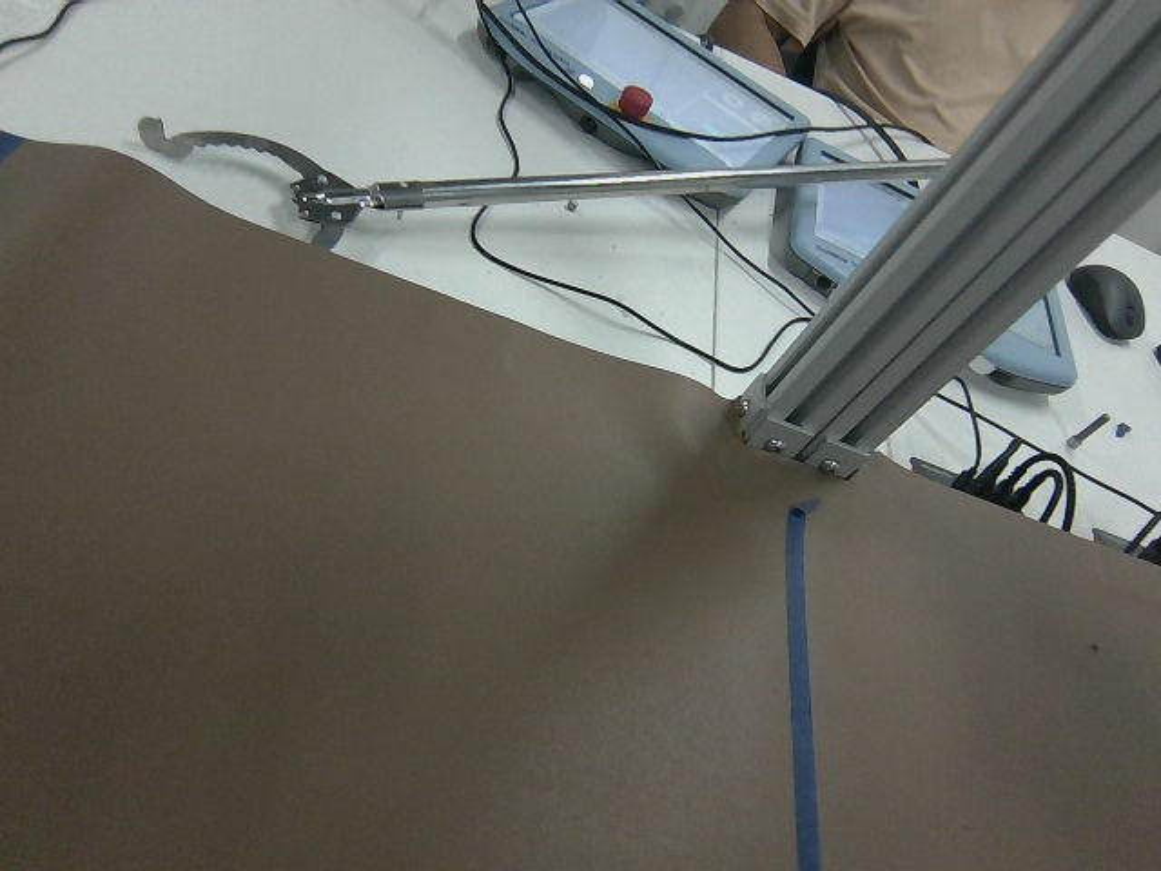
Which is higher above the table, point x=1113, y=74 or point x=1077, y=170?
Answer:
point x=1113, y=74
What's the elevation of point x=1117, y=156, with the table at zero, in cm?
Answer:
19.9
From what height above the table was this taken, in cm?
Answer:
28.8
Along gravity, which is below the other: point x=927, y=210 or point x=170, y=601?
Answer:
point x=170, y=601
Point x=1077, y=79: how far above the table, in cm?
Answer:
21.3
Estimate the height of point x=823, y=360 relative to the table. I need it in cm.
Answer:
6.9
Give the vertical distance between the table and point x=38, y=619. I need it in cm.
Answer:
0.0
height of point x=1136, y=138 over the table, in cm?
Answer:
20.7
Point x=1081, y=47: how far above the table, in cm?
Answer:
22.0
